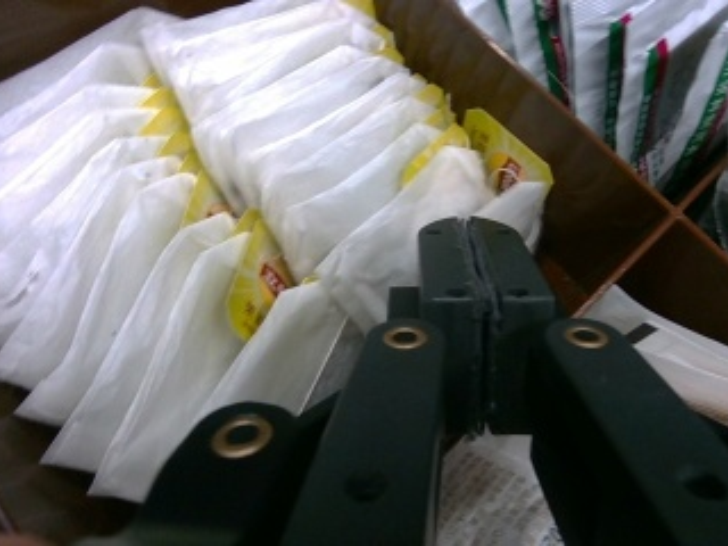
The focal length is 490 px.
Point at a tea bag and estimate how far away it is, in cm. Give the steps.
Position in the image: (80, 447)
Endpoints: (68, 466), (212, 216)
Apparent size = sqrt((212 - 68)**2 + (466 - 216)**2) = 289 px
Physical size ~ 5.5 cm
Depth = focal length * physical size / apparent size = 490 * 5.5 / 289 = 9.3 cm
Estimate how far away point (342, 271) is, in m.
0.112
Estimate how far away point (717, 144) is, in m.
0.133
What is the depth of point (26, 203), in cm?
10.2
